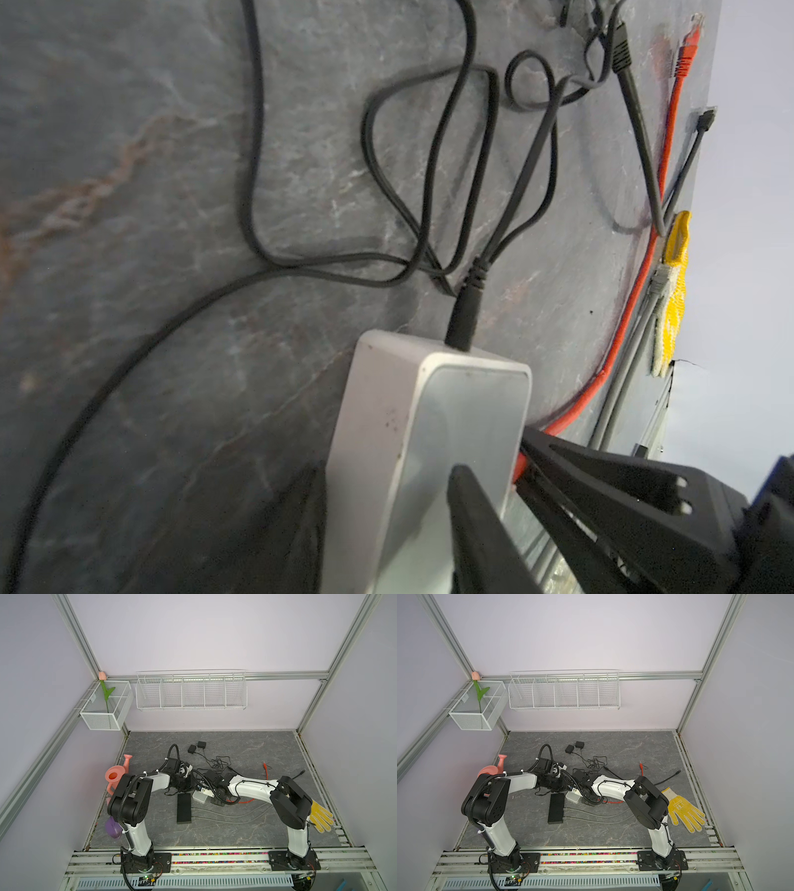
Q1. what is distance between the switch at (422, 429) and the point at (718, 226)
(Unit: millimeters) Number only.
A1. 686

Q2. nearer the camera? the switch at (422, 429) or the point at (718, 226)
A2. switch at (422, 429)

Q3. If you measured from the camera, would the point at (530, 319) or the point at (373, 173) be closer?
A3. point at (373, 173)

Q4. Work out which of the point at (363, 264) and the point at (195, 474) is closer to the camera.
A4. point at (195, 474)

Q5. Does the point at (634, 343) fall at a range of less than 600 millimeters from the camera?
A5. yes

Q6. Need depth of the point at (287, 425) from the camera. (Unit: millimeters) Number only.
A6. 91

